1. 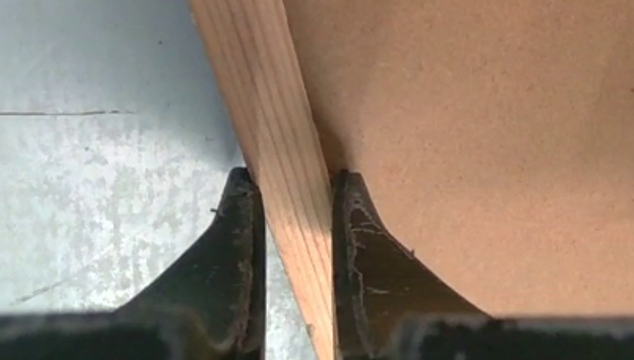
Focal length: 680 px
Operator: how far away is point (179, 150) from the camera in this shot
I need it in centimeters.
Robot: 14.6 centimeters
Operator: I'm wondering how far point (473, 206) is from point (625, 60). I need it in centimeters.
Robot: 5.1 centimeters
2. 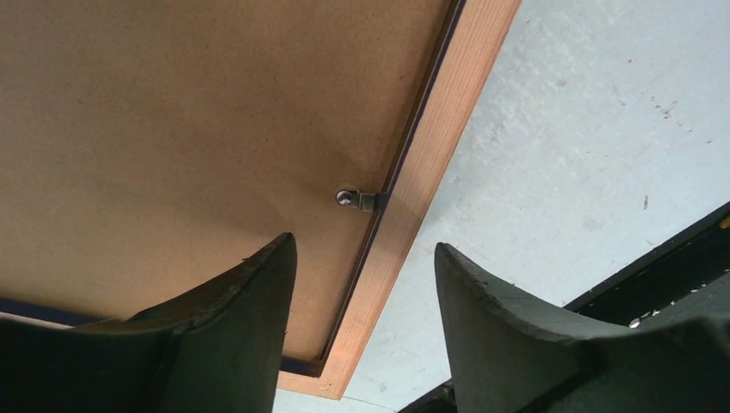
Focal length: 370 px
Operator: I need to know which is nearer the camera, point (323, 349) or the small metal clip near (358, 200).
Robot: the small metal clip near (358, 200)
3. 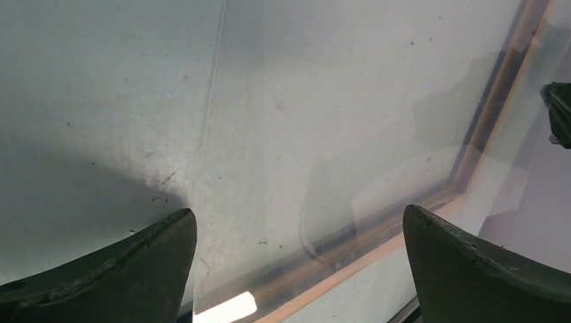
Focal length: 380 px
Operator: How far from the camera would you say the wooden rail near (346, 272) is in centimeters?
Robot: 24.7 centimeters
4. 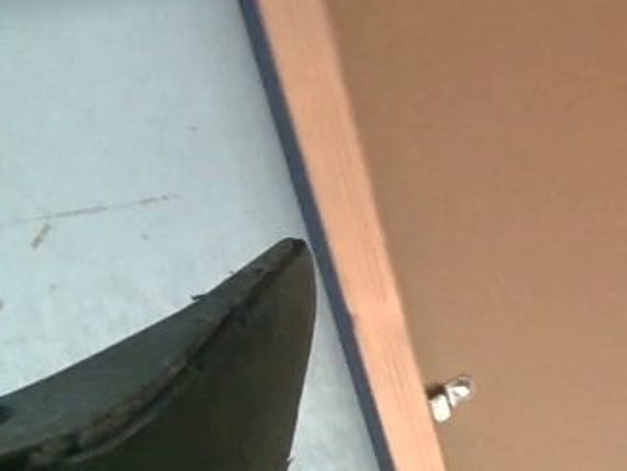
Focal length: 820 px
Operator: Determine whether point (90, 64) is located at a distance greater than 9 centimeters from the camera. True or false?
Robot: true
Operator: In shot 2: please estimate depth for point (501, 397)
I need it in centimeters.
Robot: 7.6 centimeters
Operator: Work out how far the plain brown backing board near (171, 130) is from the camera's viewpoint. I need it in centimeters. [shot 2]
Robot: 13.4 centimeters
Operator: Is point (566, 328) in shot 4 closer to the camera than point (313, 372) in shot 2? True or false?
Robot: false
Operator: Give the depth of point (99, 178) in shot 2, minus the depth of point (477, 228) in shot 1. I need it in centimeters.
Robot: -3.7 centimeters
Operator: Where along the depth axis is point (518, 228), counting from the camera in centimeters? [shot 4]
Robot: 24.6 centimeters
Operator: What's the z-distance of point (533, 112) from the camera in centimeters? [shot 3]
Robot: 53.9 centimeters
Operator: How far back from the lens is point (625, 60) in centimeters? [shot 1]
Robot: 15.9 centimeters
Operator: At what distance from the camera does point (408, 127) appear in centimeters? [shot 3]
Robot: 26.2 centimeters
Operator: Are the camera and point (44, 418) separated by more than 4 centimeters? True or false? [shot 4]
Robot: true
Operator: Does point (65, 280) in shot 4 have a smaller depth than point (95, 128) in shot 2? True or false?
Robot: false
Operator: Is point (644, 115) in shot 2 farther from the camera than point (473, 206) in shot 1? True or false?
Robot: false
